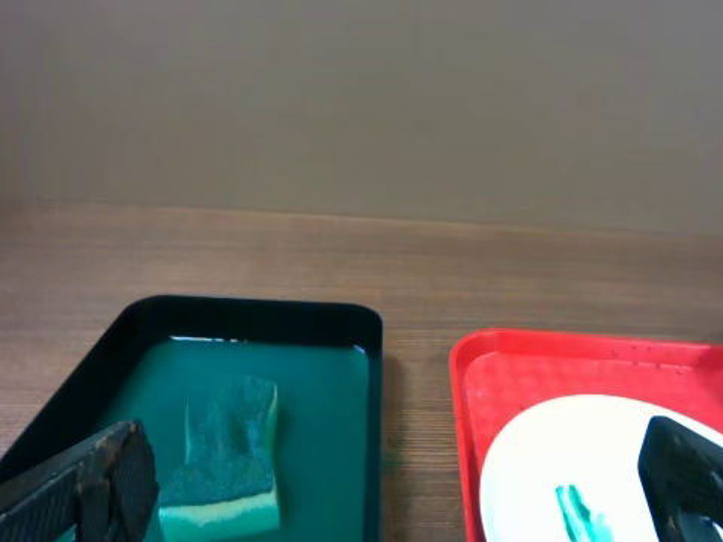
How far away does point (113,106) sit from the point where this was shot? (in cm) 57.3 centimetres
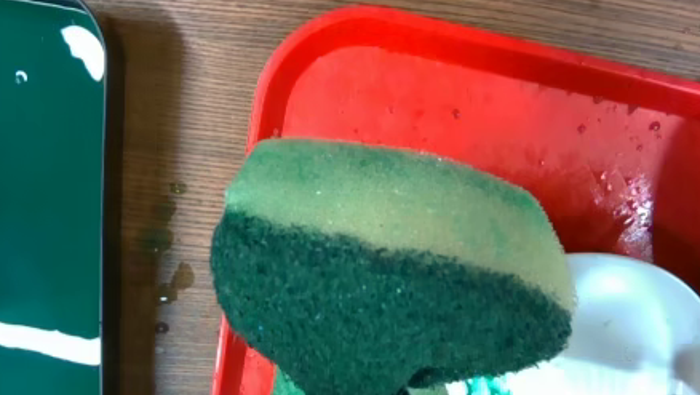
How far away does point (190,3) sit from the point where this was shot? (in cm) 22.6 centimetres
